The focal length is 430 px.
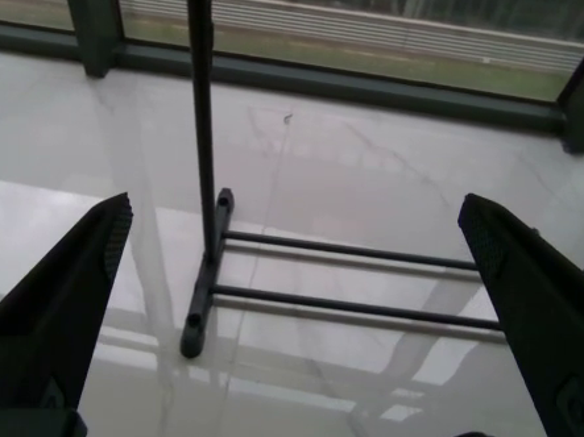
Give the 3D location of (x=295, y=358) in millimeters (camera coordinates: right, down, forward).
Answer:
(5, 255, 785)

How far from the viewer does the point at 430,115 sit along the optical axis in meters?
1.37

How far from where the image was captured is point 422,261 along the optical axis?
0.95 m

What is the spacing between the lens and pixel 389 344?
0.83m

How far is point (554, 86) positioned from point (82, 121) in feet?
4.62

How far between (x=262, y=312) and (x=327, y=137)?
594 mm

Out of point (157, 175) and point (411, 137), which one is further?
point (411, 137)

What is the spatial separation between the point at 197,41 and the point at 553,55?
1231 millimetres

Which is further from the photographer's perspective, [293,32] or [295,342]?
[293,32]

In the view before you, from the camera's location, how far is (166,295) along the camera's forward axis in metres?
0.83

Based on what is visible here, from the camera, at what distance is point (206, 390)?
72.4 cm

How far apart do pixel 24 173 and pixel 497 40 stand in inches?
53.00

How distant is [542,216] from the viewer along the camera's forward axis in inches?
44.45

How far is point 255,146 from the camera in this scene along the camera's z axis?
1.17m

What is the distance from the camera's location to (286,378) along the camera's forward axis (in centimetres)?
75.9

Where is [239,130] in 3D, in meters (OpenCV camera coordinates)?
(-0.152, -0.249, 1.206)

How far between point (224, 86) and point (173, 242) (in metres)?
0.64

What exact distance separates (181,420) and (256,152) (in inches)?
27.47

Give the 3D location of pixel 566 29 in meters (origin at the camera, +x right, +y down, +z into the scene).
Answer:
(0.766, -0.532, 1.251)

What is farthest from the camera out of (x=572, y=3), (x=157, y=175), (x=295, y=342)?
(x=572, y=3)

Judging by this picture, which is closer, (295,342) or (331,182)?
(295,342)

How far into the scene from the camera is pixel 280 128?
1.23 meters

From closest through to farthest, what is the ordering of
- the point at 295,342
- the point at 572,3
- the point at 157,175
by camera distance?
the point at 295,342 < the point at 157,175 < the point at 572,3
